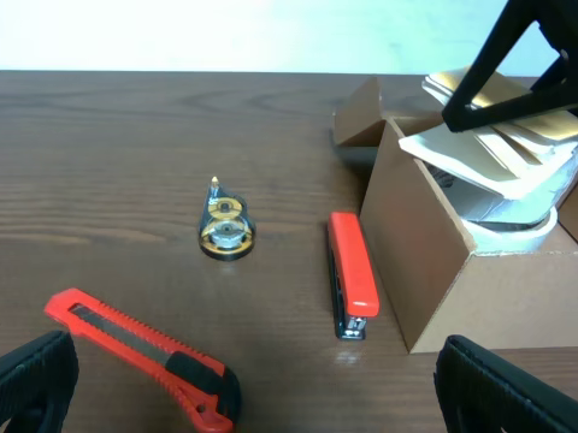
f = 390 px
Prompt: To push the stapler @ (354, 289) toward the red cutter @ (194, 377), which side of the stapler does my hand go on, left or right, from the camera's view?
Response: right

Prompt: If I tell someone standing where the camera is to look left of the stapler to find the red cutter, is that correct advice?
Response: yes

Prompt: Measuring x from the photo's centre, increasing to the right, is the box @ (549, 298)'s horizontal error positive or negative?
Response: positive

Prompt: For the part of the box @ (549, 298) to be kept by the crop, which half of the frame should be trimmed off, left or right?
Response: left

